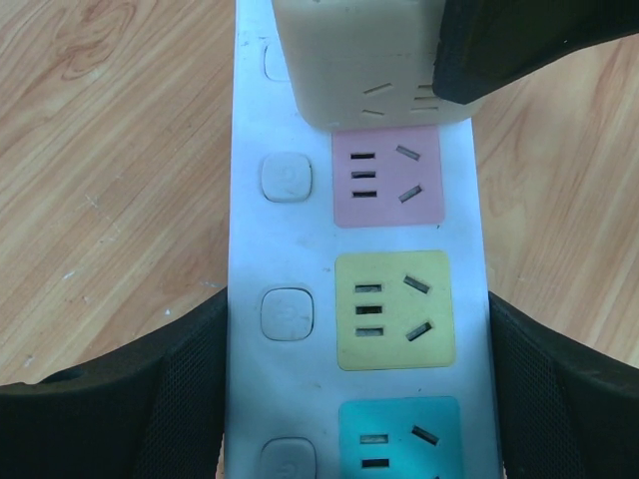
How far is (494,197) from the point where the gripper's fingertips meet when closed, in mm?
72

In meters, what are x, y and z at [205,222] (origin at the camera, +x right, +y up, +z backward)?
(-0.044, 0.007, -0.176)

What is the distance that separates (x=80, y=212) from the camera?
0.180m

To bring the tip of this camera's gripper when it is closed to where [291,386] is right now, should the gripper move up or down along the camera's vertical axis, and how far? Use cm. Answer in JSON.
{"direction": "down", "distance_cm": 2.1}

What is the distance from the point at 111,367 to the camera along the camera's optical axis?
0.086 metres

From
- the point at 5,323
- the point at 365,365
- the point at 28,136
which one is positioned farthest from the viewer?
the point at 28,136

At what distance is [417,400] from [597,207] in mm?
119

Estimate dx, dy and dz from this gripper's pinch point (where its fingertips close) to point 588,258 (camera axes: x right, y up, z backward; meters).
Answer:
(0.093, 0.012, -0.015)

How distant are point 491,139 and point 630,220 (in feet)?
0.221

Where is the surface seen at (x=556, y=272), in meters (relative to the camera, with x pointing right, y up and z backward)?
(0.095, -0.013, -0.162)

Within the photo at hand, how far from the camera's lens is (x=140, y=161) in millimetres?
185

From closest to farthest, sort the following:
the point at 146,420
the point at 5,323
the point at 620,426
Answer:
1. the point at 620,426
2. the point at 146,420
3. the point at 5,323

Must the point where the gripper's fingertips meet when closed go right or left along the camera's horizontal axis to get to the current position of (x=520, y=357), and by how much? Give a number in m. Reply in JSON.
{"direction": "right", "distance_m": 0.035}

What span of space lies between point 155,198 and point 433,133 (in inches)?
4.44

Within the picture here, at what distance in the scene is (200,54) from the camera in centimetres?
19.7

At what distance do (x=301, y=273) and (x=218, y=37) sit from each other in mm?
130

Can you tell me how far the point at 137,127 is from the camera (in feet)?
0.620

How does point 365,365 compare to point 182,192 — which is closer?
point 365,365

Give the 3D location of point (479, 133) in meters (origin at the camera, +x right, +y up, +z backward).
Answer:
(0.069, 0.046, -0.180)

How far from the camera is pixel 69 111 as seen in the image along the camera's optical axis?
192mm

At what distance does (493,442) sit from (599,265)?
0.094 meters

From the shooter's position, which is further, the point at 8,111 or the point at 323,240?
the point at 8,111

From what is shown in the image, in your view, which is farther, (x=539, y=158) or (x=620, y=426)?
(x=539, y=158)

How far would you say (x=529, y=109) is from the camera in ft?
0.598

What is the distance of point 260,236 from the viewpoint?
133 mm

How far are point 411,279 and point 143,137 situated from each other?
0.130m

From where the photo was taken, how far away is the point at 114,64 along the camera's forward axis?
0.649 feet
